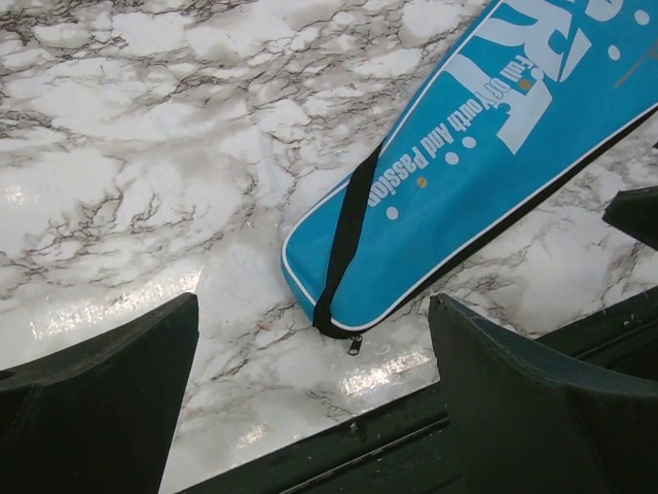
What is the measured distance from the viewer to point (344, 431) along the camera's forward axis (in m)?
0.319

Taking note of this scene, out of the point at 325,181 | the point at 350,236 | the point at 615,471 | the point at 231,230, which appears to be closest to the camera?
the point at 615,471

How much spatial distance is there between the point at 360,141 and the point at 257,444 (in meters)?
0.265

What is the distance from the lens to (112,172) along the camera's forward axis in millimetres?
313

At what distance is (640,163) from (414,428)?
37.5cm

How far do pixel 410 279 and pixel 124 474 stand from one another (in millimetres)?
252

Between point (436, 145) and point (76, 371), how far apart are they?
1.036 ft

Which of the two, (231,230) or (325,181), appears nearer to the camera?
(231,230)

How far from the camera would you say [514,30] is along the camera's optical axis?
1.276 feet

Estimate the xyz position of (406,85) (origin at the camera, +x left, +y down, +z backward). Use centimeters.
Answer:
(-7.2, -16.0, -38.6)

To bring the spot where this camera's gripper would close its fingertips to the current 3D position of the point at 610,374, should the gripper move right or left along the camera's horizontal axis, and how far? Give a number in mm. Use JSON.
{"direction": "right", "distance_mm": 62}

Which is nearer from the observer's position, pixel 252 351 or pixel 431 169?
pixel 252 351

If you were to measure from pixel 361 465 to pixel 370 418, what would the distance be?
0.036m

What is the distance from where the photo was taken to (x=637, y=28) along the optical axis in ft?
1.406

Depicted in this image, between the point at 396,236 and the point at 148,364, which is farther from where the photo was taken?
the point at 396,236

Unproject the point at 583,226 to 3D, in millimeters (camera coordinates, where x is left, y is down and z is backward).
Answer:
(-254, -25, -402)

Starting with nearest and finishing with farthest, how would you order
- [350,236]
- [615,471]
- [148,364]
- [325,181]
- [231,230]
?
1. [615,471]
2. [148,364]
3. [350,236]
4. [231,230]
5. [325,181]

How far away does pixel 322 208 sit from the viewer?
1.036 ft

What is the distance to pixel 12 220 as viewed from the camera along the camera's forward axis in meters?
0.292

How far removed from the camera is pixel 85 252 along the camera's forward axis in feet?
0.981

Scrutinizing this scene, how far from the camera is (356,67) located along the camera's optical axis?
37.8cm

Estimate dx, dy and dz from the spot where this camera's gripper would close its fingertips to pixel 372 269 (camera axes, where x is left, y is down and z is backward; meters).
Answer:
(-0.038, -0.006, -0.157)

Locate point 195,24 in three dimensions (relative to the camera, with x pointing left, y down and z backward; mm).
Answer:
(119, -200, -350)

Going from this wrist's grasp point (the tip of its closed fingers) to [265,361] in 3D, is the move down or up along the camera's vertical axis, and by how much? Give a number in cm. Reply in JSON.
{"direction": "down", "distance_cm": 6.7}

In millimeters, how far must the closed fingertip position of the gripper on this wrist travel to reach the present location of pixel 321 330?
165

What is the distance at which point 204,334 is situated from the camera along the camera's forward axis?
0.307 metres
